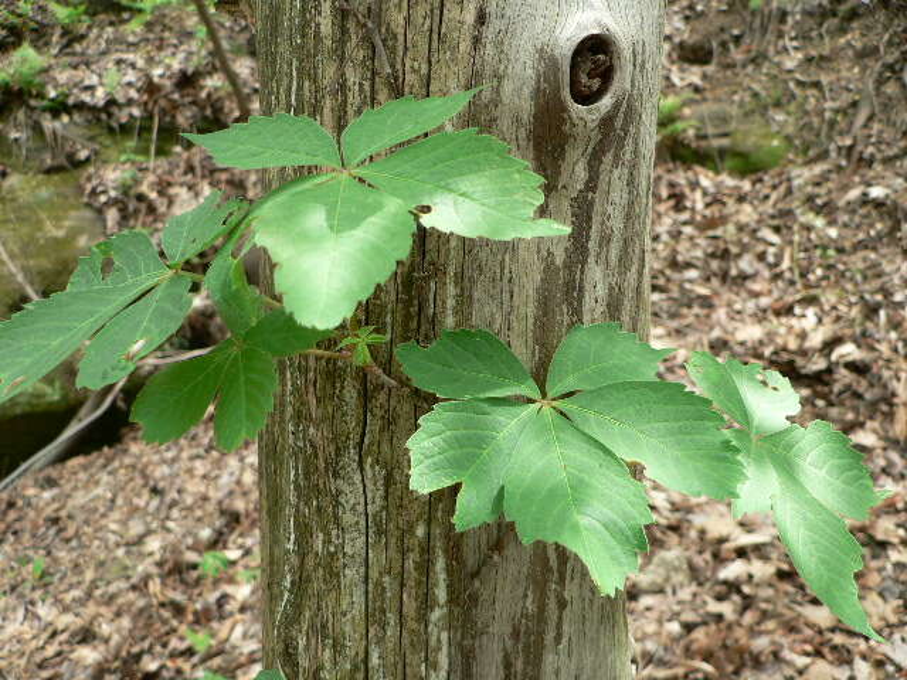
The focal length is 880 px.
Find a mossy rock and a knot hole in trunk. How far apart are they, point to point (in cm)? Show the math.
Mossy rock: pixel (726, 140), depth ~ 176.8 cm
Knot hole in trunk: pixel (594, 68), depth ~ 37.6 cm
Offset in the image plane ~ 56.8 cm
Depth offset = 176.8 - 37.6 = 139.2 cm
Distance = sqrt(offset in the image plane**2 + depth offset**2) = sqrt(56.8**2 + 139.2**2) = 150.3 cm
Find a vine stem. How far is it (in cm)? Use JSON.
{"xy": [309, 353], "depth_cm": 39.5}
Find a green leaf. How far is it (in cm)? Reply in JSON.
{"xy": [814, 506], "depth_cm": 41.2}
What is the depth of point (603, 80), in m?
0.378
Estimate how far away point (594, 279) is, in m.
0.403
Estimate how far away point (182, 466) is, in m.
1.412
